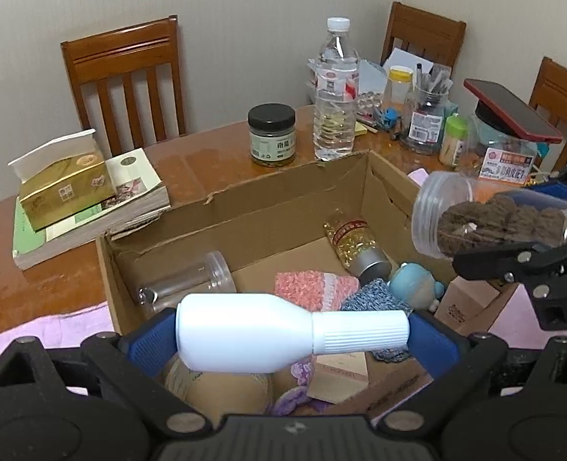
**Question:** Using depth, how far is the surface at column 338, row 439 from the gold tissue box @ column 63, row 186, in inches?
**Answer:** 18.9 inches.

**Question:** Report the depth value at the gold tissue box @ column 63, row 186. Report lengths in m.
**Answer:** 0.421 meters.

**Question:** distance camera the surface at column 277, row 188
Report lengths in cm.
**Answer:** 37.1 centimeters.

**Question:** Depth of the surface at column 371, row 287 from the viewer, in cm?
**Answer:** 32.7 centimeters.

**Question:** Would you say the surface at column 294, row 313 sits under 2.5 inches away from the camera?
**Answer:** No.

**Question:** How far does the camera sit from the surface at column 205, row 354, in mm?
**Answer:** 136 millimeters.

